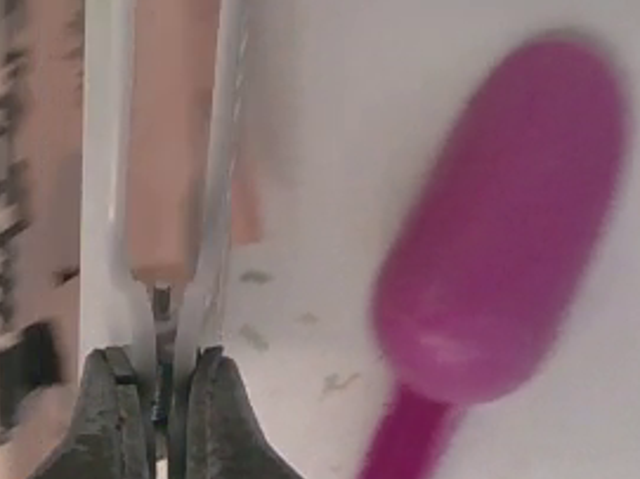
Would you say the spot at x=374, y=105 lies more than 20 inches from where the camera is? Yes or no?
No
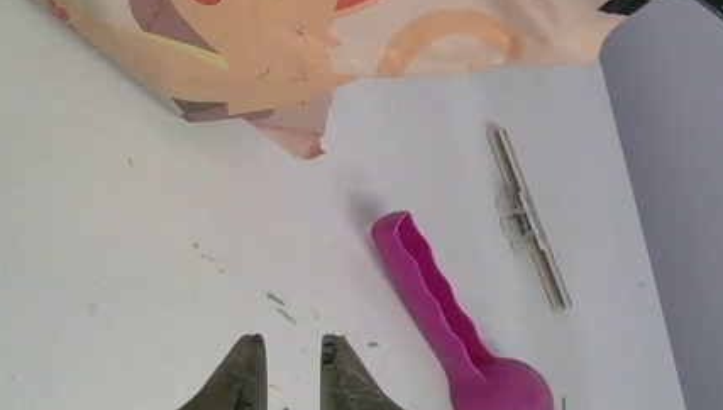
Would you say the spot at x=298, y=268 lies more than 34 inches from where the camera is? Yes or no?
No
